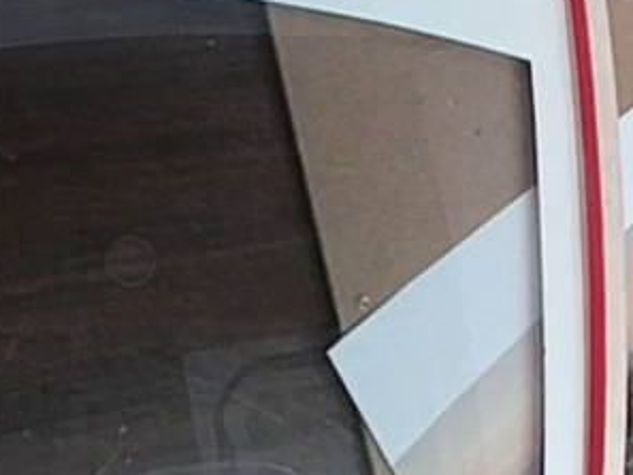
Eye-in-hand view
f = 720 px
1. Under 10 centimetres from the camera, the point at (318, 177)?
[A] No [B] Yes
A
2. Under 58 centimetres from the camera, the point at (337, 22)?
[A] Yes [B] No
A
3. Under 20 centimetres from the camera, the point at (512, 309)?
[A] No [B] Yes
A
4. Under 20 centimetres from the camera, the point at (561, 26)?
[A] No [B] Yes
A
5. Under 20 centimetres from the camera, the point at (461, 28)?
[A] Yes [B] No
B
